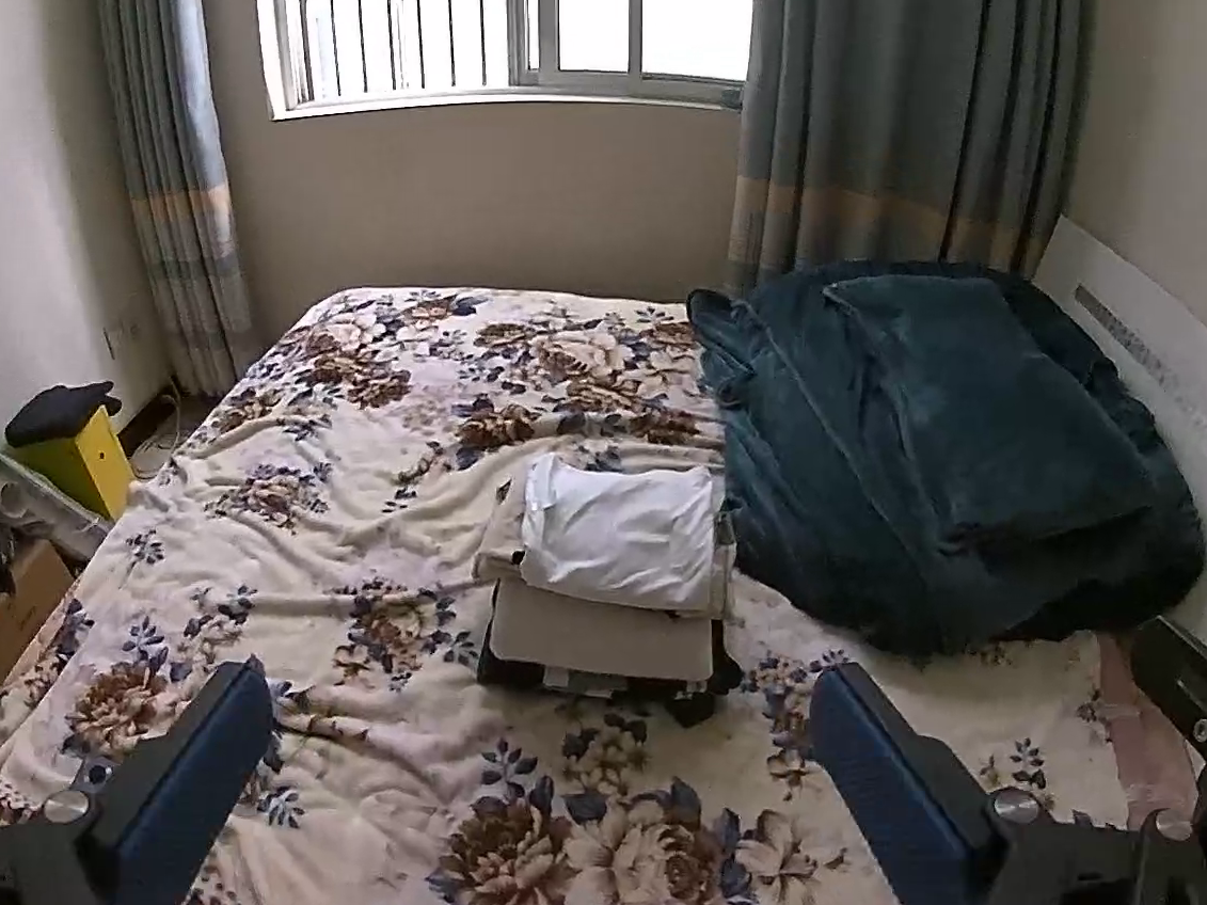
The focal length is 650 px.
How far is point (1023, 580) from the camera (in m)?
0.71
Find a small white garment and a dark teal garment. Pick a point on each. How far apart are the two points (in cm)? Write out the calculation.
Small white garment: at (600, 537), depth ≈ 72.1 cm
Dark teal garment: at (945, 469), depth ≈ 80.0 cm
Difference in the image plane ≈ 51.8 cm
Depth difference = 80.0 - 72.1 = 7.9 cm
Distance = √(difference in the image plane² + depth difference²) = √(51.8² + 7.9²) = 52.4 cm
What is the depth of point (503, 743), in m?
0.71
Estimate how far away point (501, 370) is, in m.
1.33
